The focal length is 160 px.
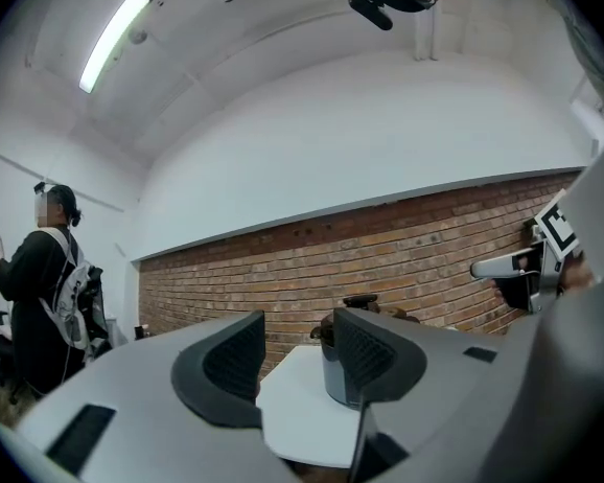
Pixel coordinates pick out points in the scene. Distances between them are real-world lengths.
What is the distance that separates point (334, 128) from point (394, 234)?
715 millimetres

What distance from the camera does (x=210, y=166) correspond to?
1.17 meters

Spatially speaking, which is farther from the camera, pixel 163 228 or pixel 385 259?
pixel 163 228

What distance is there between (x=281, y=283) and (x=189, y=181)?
129.6cm

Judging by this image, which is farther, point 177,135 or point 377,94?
point 177,135

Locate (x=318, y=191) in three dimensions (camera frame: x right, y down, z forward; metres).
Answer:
(0.083, -0.252, 0.774)

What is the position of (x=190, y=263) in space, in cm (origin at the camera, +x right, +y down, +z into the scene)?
(-96.9, 20.7, 120.9)

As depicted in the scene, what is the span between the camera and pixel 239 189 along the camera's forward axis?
0.97m

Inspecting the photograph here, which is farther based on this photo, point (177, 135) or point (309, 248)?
point (177, 135)

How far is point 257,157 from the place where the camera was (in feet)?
3.21

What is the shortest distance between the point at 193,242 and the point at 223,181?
19.91 inches

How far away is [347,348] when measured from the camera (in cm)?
8.1

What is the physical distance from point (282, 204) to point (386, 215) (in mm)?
558

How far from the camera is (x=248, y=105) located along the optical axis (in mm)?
1232

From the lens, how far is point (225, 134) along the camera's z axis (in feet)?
4.01

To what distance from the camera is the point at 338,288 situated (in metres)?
0.78

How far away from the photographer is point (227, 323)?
7.4cm

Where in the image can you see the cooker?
(331, 375)
